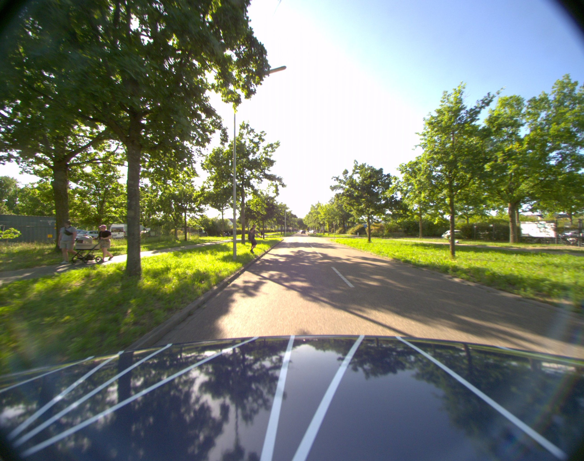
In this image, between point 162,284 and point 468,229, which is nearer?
point 162,284

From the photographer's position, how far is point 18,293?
185 inches

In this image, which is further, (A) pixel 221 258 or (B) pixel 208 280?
(A) pixel 221 258

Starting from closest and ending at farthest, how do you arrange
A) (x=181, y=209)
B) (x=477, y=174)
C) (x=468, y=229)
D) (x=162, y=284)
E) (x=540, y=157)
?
(x=162, y=284) < (x=477, y=174) < (x=540, y=157) < (x=181, y=209) < (x=468, y=229)

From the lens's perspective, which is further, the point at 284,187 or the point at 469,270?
the point at 284,187

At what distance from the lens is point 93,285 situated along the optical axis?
18.6 ft

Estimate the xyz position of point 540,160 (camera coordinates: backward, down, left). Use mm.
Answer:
(-14370, -5075, -17361)

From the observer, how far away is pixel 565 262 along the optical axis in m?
9.40

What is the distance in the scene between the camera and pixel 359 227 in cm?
5376

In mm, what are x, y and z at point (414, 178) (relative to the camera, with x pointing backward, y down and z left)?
(-10633, -2821, -6264)

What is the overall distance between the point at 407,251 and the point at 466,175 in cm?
815

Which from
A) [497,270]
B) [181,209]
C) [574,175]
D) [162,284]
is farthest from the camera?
[181,209]

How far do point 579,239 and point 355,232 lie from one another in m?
39.0

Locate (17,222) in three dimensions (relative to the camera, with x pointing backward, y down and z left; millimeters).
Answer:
(-18536, -924, 24938)

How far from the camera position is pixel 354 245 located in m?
21.4

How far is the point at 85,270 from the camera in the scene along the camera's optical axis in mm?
7859

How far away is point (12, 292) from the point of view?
4.69 meters

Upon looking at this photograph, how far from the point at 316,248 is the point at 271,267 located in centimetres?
1057

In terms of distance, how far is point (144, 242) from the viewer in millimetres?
20997

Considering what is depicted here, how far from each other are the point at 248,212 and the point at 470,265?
25.5 metres

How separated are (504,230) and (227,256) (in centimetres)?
3113

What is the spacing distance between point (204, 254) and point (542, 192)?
2657 centimetres

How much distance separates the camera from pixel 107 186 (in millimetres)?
16982
